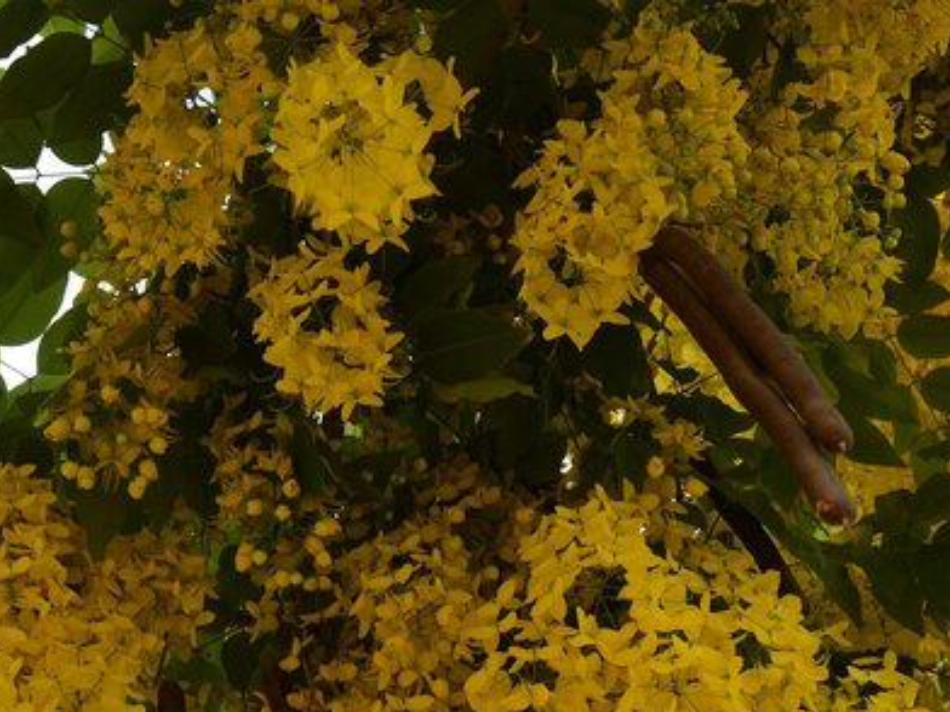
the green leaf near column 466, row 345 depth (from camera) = 2.5 m
